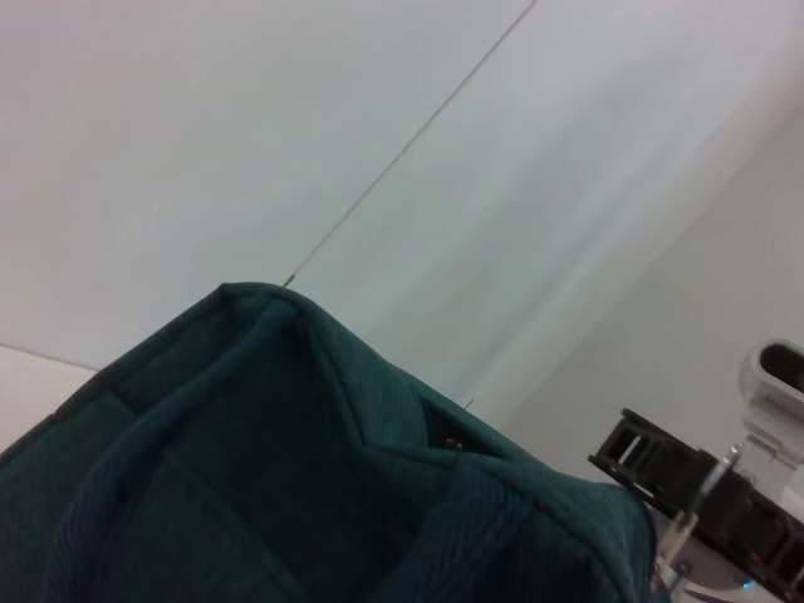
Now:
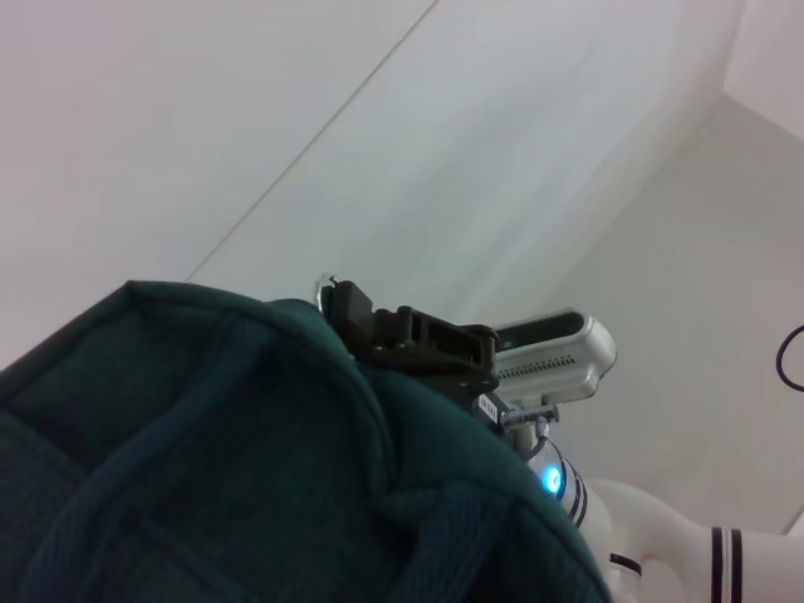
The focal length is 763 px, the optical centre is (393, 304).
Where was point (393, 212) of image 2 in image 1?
[497, 201]
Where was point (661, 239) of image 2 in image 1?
[772, 215]
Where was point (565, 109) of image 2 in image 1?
[679, 87]
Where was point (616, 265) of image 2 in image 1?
[722, 243]
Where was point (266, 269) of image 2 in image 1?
[371, 262]
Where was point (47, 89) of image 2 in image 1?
[175, 104]
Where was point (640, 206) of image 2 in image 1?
[750, 180]
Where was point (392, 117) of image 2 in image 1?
[502, 107]
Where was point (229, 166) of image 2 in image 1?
[341, 166]
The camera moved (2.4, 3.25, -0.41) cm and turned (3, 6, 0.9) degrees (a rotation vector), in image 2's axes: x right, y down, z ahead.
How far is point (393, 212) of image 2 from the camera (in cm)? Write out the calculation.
Same point in image 1: (497, 201)
Lens distortion: small
Corrected for the turn = (497, 201) rotated by (-3, -6, -0.9) degrees = (415, 241)
Shift in y = 241 - 212 = 29 px
Pixels from centre = 241 - 304 = -63 px
Depth = (focal length * move down - pixels from centre * move ahead) / shift = (763 * 3.25 - (-63) * (-0.41)) / 29 = (2479.75 - 25.83) / 29 = 2453.92 / 29 = 84.6 cm
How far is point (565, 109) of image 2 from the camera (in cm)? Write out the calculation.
Same point in image 1: (679, 87)
Lens distortion: small
Corrected for the turn = (679, 87) rotated by (-3, -6, -0.9) degrees = (585, 132)
Shift in y = 132 - 109 = 23 px
Pixels from centre = 132 - 304 = -172 px
Depth = (focal length * move down - pixels from centre * move ahead) / shift = (763 * 3.25 - (-172) * (-0.41)) / 23 = (2479.75 - 70.52) / 23 = 2409.23 / 23 = 104.7 cm
